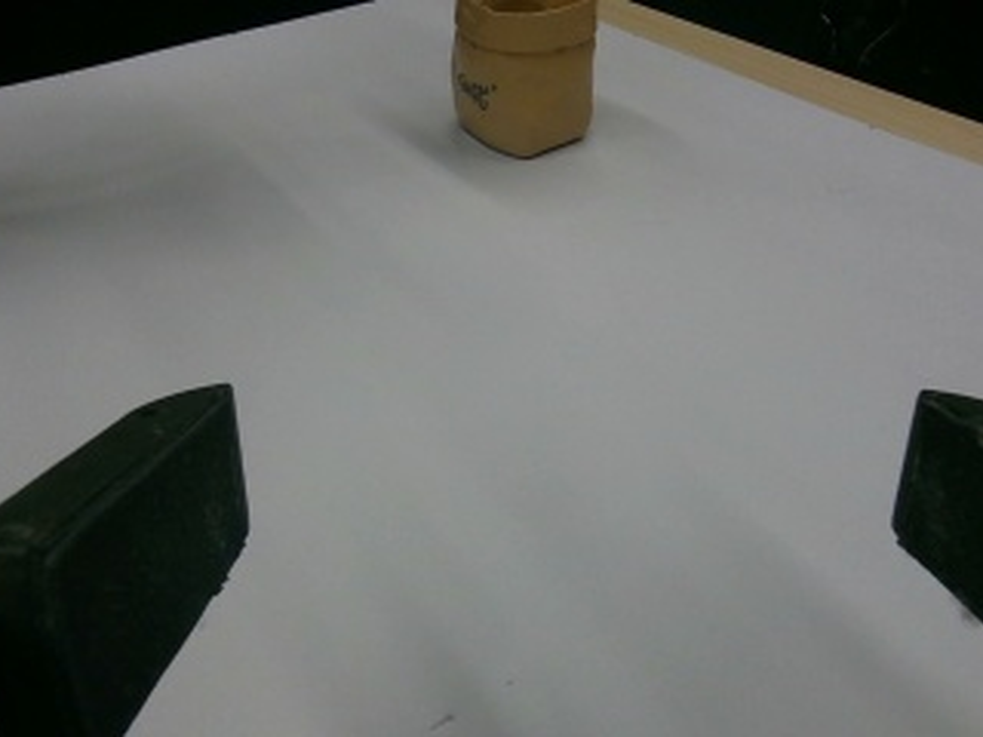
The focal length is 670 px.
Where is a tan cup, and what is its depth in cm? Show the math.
Location: (526, 75)
Endpoints: (453, 79), (591, 79)
Apparent span = 591 - 453 = 138 px
True span ≈ 7.4 cm
Distance = focal length × true span / apparent span = 670 × 7.4 / 138 = 35.9 cm
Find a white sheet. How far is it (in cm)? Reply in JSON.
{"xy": [597, 382], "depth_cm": 24.7}
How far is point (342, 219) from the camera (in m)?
0.333
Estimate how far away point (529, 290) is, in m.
0.288
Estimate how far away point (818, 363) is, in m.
0.249
